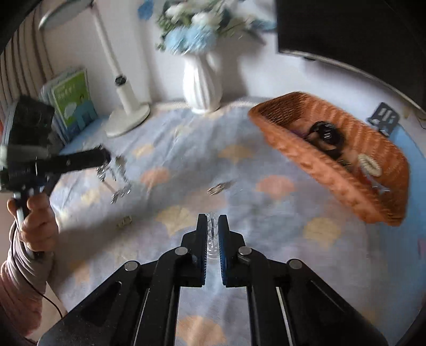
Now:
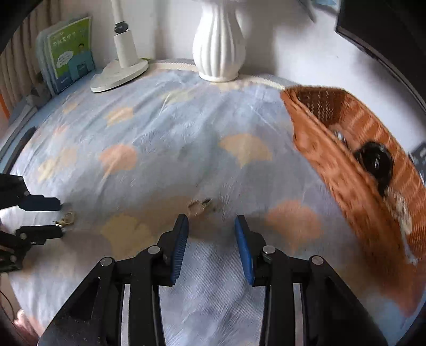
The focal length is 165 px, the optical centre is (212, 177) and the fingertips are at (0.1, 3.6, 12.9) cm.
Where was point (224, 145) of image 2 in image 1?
[222, 155]
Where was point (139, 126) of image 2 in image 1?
[162, 155]
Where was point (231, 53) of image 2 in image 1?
[212, 88]
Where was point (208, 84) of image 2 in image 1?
[201, 117]
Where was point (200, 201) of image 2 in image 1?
[215, 186]
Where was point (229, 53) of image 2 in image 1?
[210, 89]
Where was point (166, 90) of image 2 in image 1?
[173, 126]
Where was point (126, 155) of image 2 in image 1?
[160, 174]
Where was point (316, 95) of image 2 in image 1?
[276, 105]
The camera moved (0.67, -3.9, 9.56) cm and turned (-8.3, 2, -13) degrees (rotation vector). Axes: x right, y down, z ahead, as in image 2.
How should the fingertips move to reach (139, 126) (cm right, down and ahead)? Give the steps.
Match in image 1: (162, 155)
Lens distortion: too large to triangulate
Estimated depth ≈ 19.3 cm
Right of the camera ≈ -9.5 cm
Down from the camera ≈ -6.6 cm
From the fingertips = (right, down, depth) - fingertips = (-9.5, -6.6, 19.3) - (0.1, 3.6, 12.9) = (-9.6, -10.2, 6.4) cm
If I closed now, would that point be between the fingertips? no
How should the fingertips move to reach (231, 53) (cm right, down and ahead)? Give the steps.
Match in image 1: (212, 88)
Lens distortion: too large to triangulate
Estimated depth ≈ 20.7 cm
Right of the camera ≈ 3.2 cm
Down from the camera ≈ -19.9 cm
From the fingertips = (right, down, depth) - fingertips = (3.2, -19.9, 20.7) - (0.1, 3.6, 12.9) = (3.1, -23.5, 7.8) cm
If I closed now, would that point be between the fingertips? no
